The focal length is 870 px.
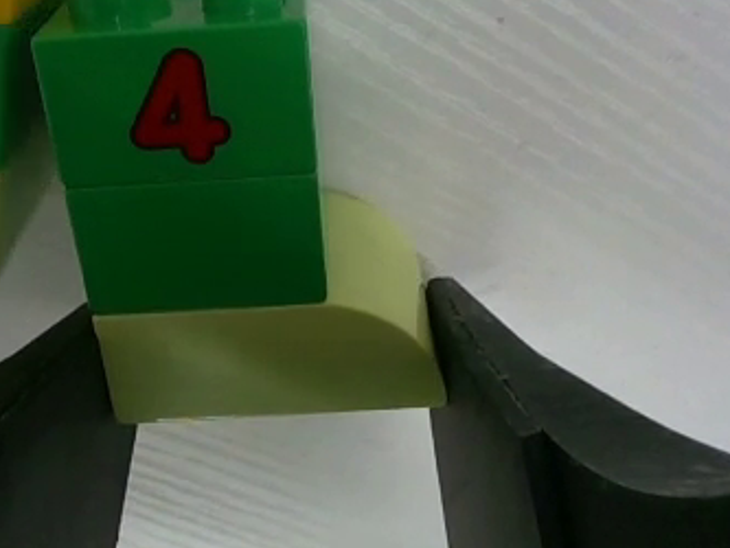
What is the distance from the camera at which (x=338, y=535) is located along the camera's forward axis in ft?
0.613

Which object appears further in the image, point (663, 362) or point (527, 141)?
point (663, 362)

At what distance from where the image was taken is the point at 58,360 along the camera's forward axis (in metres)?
0.106

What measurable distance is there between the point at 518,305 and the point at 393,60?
0.052 m

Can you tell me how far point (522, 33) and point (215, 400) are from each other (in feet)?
0.235

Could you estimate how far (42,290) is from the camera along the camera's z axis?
0.491ft

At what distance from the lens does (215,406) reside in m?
0.122

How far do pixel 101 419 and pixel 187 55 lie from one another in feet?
0.176

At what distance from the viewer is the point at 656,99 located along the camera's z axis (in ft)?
0.461

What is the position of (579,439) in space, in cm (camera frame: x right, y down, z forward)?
(2.0, 1.5, 8.2)

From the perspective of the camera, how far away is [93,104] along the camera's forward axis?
96mm

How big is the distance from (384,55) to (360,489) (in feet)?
0.298

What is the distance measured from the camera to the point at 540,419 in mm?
89

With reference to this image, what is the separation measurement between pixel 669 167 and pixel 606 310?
2.9cm

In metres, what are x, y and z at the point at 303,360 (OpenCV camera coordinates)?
(-0.008, 0.012, 0.119)

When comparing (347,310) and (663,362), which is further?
(663,362)

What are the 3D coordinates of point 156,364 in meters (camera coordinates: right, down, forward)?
(-0.028, 0.012, 0.118)

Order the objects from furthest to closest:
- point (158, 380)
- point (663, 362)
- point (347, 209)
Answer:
point (663, 362), point (347, 209), point (158, 380)

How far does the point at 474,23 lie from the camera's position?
13.1cm

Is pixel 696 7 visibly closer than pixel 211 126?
No

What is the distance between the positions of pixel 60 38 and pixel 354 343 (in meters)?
0.055

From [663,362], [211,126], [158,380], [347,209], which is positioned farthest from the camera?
[663,362]

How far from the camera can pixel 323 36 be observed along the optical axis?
0.426ft
